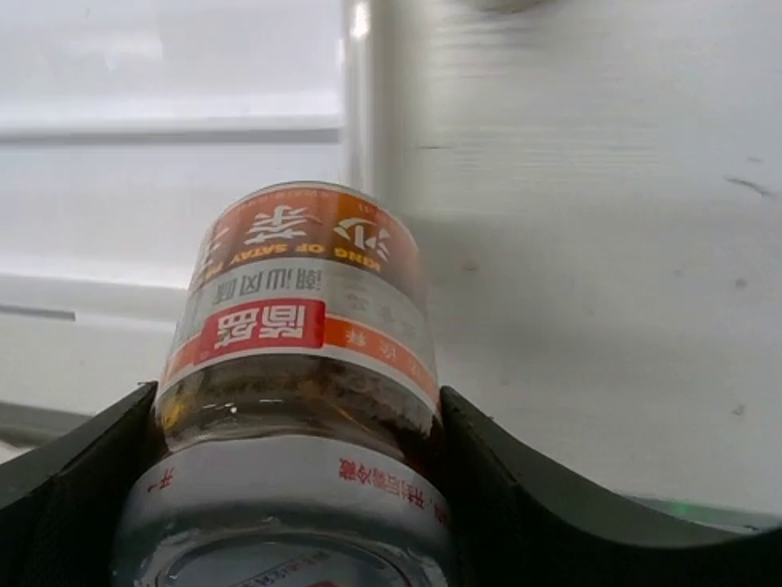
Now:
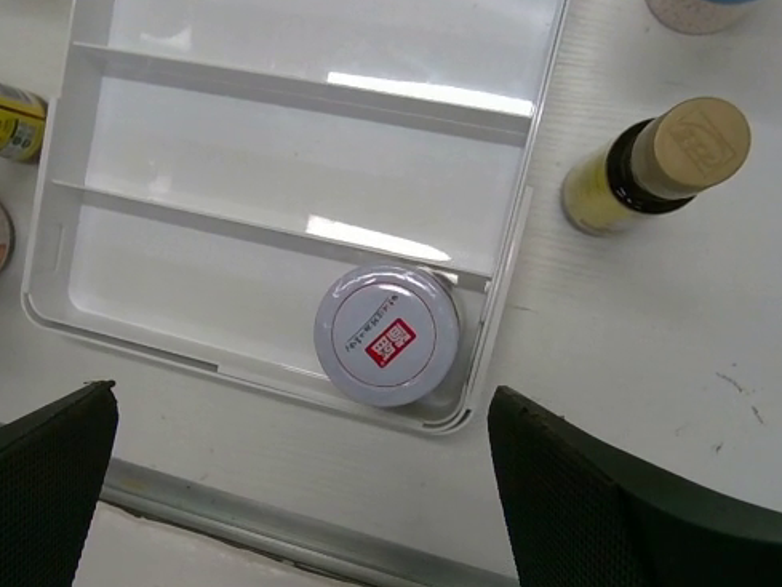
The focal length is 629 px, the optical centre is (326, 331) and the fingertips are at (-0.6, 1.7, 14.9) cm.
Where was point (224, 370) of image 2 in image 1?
[82, 318]
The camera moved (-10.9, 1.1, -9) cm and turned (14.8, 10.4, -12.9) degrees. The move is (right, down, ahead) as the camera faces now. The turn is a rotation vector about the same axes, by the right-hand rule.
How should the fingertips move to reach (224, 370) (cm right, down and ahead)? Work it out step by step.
Same point in image 1: (82, 318)
Lens distortion: small
Without the rotation = (82, 318) rotated by (-14.8, -10.4, 12.9) degrees = (-75, 414)
Disparity in x = -75 − 224 = -299 px
Pixels from centre = -75 − 326 = -401 px
Depth = (focal length × move right − pixels from centre × move ahead) ÷ disparity = (629 × (-10.9) − (-401) × (-9)) ÷ (-299) = (-6856.1 − 3609) ÷ (-299) = -10465.1 ÷ (-299) = 35.0 cm
Right of the camera = (x − centre x) × depth ÷ focal length = (224 − 326) × 35.0 ÷ 629 = -5.7 cm
Down from the camera = (y − centre y) × depth ÷ focal length = (370 − 331) × 35.0 ÷ 629 = 2.2 cm
Offset = (right, down, depth) − fingertips = (-5.7, 2.2, 35.0) − (-0.6, 1.7, 14.9) = (-5.1, 0.5, 20.1) cm
If I closed now, would that point be between the fingertips? no
